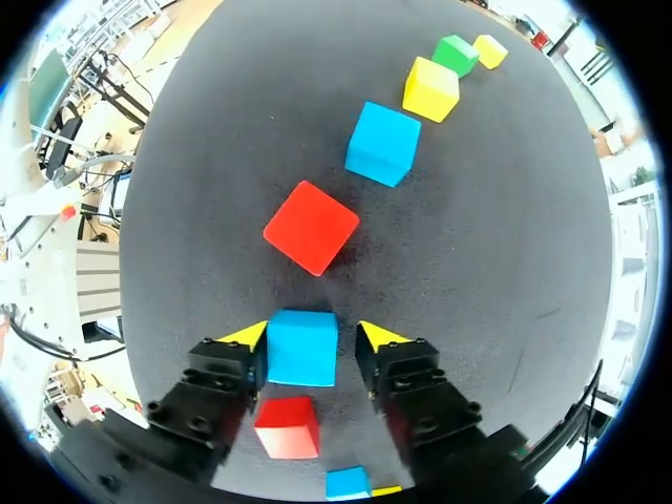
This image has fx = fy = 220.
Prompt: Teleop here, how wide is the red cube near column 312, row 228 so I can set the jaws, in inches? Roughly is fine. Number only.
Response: 1

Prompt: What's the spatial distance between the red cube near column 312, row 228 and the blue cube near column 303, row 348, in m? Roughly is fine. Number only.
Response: 0.05

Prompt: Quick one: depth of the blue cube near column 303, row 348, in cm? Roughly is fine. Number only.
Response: 8

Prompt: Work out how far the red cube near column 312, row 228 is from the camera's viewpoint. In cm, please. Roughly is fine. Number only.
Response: 9

